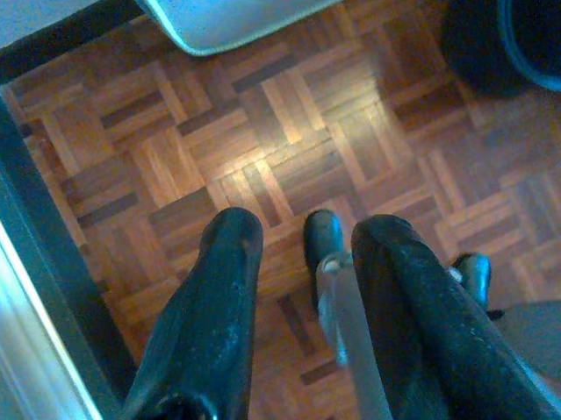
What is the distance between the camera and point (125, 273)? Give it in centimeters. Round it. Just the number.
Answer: 67
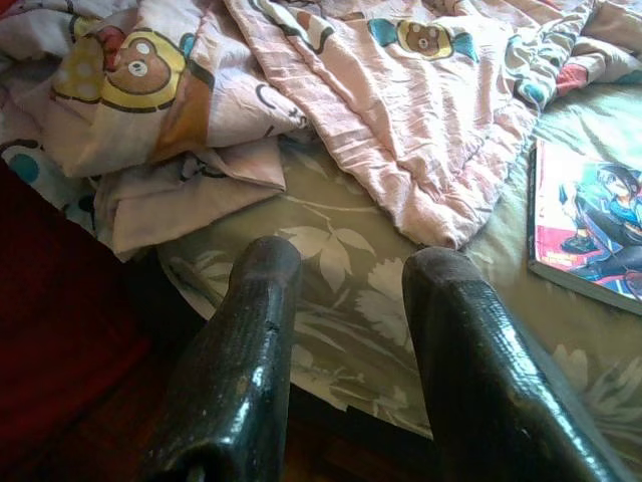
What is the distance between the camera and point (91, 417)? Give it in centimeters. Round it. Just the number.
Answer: 65
